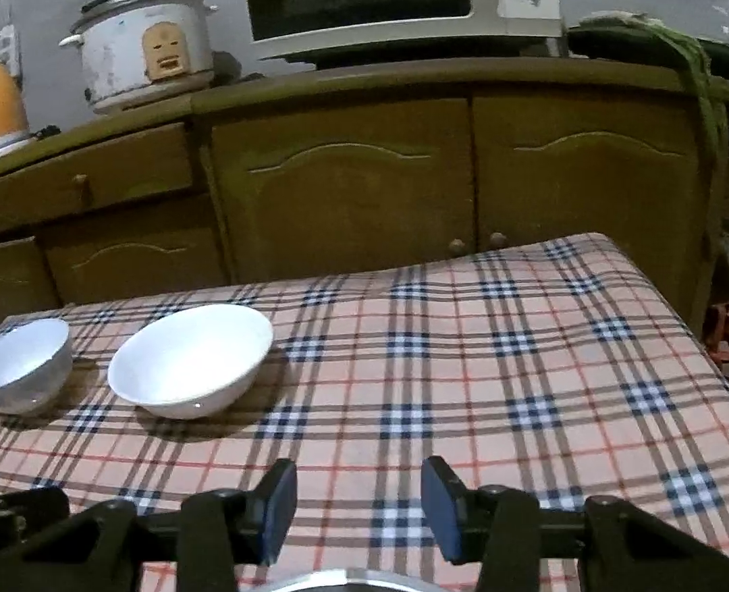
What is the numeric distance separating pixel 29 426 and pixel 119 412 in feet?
0.37

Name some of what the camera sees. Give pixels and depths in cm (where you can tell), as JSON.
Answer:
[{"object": "small deep white bowl", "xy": [19, 366]}, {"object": "rice cooker", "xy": [144, 50], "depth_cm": 78.3}, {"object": "wider white bowl", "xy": [192, 359], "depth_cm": 46.3}]

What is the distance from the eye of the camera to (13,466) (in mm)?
370

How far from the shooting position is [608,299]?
0.50 m

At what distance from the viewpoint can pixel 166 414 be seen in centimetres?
37.9

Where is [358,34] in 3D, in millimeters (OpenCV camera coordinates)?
(-7, -389, 675)

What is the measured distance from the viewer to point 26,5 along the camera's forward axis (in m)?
1.02

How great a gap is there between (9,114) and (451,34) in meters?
0.92

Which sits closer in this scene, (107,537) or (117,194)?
(107,537)

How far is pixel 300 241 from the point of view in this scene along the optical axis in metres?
0.75

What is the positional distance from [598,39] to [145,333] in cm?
78.8

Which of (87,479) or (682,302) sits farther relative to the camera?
(682,302)

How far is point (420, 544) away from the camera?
0.28m

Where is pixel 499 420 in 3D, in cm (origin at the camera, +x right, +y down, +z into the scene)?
(10.6, 9.6, 37.6)

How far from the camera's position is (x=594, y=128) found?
61.9cm

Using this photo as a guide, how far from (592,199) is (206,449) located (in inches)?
23.62

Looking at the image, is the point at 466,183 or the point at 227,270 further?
the point at 227,270

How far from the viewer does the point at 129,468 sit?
0.36 meters
